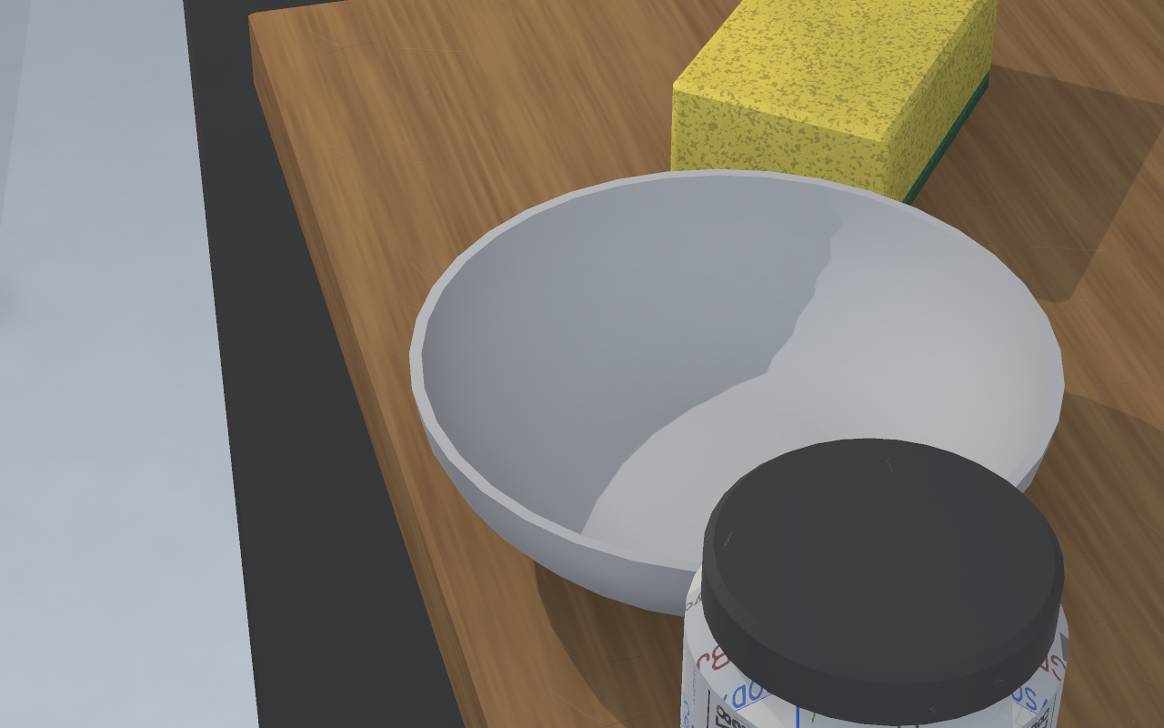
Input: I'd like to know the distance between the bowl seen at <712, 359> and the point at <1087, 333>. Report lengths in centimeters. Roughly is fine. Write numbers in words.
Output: eleven centimetres
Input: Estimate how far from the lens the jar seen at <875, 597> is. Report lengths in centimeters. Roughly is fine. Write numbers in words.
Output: forty-nine centimetres
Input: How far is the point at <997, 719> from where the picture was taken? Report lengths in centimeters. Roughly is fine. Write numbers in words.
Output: forty-nine centimetres
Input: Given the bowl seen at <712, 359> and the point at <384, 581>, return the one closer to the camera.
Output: the bowl seen at <712, 359>
